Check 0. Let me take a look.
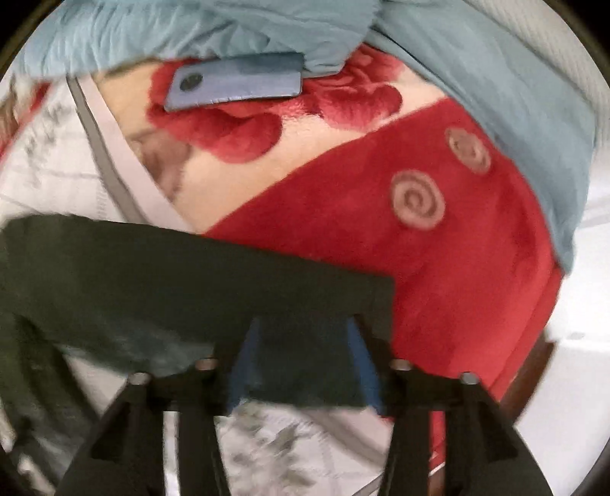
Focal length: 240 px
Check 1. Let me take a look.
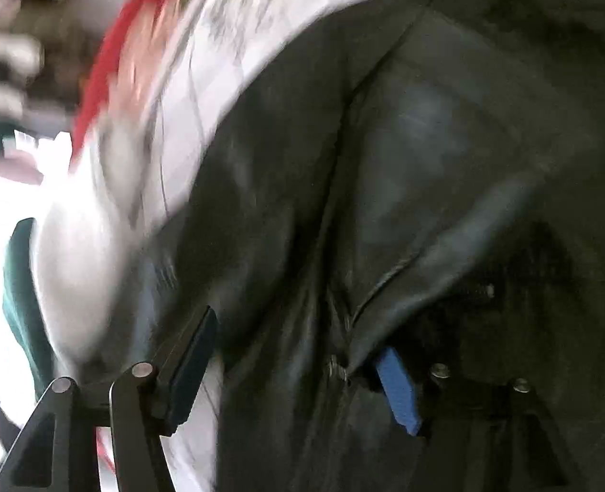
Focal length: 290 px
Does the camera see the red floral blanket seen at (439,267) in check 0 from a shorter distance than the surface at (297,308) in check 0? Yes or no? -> No
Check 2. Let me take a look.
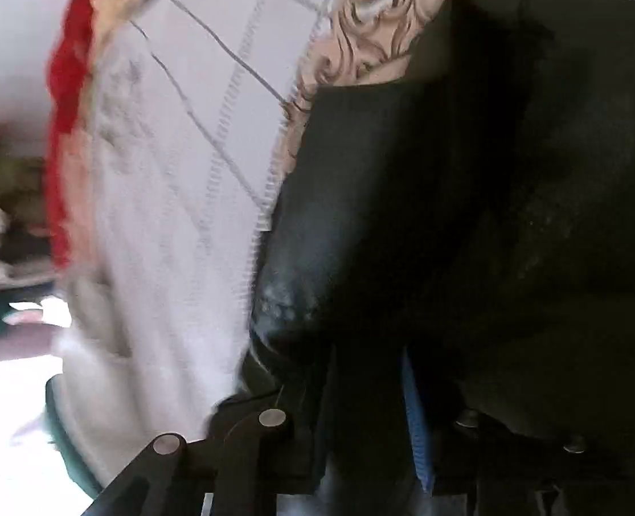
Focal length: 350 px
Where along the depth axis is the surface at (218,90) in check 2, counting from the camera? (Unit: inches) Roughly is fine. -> As far as I can tell, the surface at (218,90) in check 2 is 9 in from the camera.
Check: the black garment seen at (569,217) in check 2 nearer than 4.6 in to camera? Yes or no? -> Yes
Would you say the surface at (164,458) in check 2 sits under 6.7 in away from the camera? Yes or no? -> Yes
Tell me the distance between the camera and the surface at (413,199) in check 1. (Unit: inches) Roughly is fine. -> The surface at (413,199) in check 1 lies at roughly 4 in from the camera.
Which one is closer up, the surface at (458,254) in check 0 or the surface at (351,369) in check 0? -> In the depth comparison of the surface at (458,254) in check 0 and the surface at (351,369) in check 0, the closer one is the surface at (351,369) in check 0.
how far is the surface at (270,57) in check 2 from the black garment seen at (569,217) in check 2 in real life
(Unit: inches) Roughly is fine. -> The vector from the black garment seen at (569,217) in check 2 to the surface at (270,57) in check 2 has a length of 7 in.
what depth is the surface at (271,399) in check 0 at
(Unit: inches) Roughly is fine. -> The picture puts the surface at (271,399) in check 0 at a depth of 4 in.
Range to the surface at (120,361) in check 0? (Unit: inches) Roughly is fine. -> From where the picture was taken, the surface at (120,361) in check 0 is about 4 in away.
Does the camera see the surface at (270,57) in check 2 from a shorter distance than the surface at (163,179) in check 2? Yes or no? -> Yes
